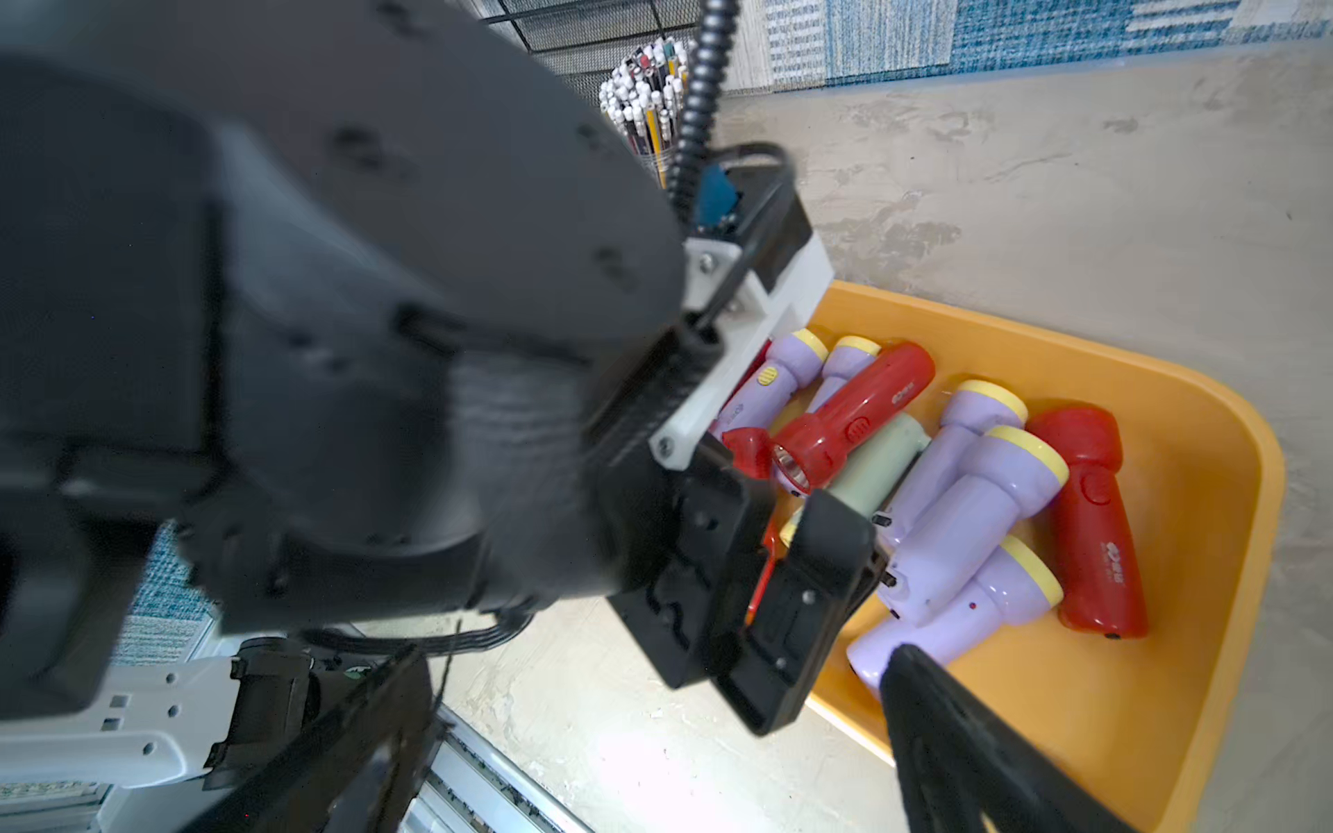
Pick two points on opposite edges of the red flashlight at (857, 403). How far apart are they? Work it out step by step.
Real span: about 12.5 cm
Opposite edges: (786, 475), (917, 345)
Apparent span = sqrt((917 - 786)^2 + (475 - 345)^2) = 185 px
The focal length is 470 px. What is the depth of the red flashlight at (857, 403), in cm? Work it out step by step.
Depth = focal length * real span / apparent span = 470 * 12.5 / 185 = 31.8 cm
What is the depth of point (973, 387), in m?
0.32
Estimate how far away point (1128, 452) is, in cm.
30.4
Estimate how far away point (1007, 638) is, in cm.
29.5
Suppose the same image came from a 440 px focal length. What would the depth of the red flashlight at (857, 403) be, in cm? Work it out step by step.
Depth = focal length * real span / apparent span = 440 * 12.5 / 185 = 29.7 cm
